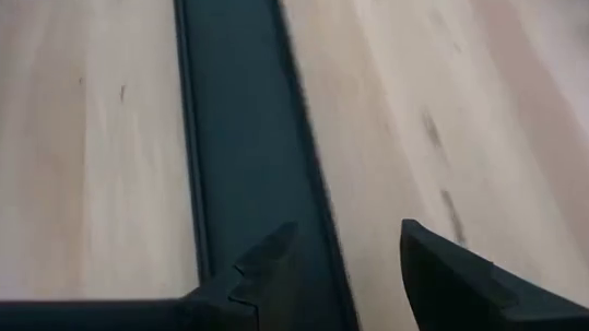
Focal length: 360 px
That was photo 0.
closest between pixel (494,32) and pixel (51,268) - pixel (51,268)
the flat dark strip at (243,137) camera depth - 15.8 cm
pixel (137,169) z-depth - 15.2 cm
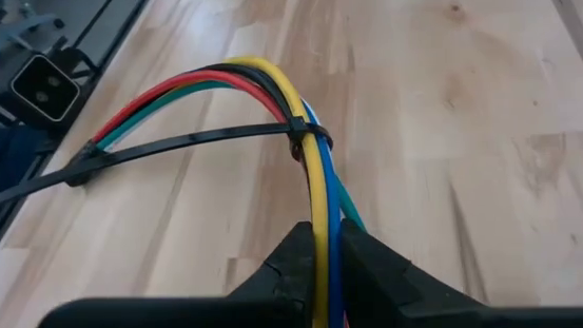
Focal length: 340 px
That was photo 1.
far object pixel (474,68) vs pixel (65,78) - pixel (65,78)
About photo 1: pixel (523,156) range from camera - 15.6 cm
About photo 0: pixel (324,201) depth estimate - 14.7 cm
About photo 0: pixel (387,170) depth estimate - 15.3 cm
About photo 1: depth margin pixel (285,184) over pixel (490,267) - 4.8 cm
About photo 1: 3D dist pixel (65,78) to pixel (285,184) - 23.4 cm
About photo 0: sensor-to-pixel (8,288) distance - 12.8 cm
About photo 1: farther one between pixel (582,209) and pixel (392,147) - pixel (392,147)
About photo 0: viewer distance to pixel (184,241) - 14.0 cm
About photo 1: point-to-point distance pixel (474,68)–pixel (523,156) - 6.6 cm
